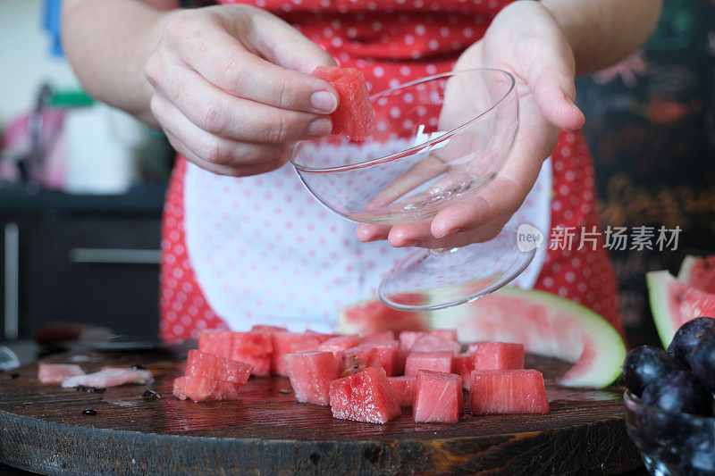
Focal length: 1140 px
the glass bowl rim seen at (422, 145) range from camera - 0.533 m
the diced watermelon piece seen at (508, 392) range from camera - 0.539 m
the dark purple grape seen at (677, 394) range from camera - 0.411 m
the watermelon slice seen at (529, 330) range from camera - 0.708 m
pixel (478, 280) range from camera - 0.593 m
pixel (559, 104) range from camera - 0.509 m
